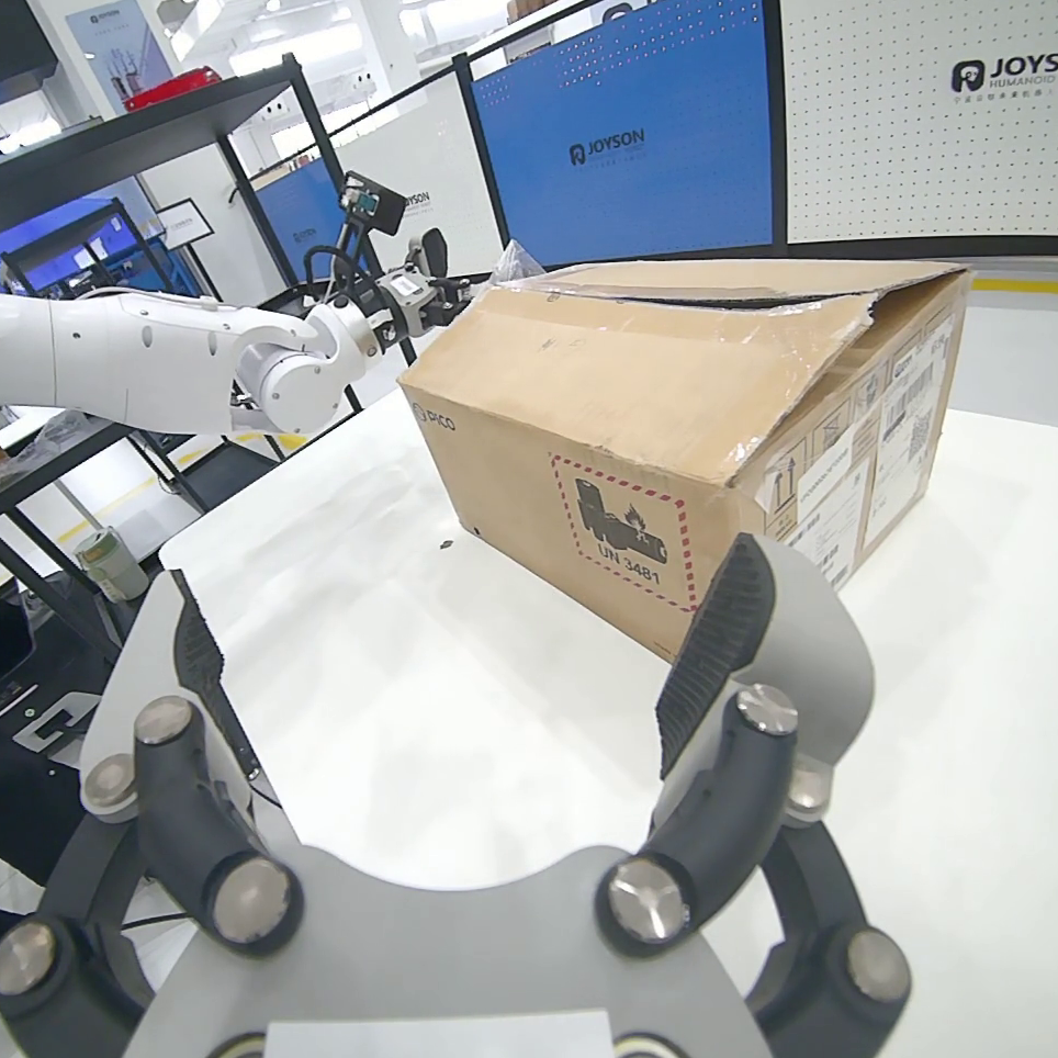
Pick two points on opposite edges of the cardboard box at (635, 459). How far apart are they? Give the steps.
Physical size ≈ 36.1 cm
Opposite edges: (436, 462), (933, 456)
Size in pixels = √((933 − 436)² + (462 − 456)²) = 497 px
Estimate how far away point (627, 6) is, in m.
1.800
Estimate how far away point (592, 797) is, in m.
0.304
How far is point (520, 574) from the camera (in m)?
0.458
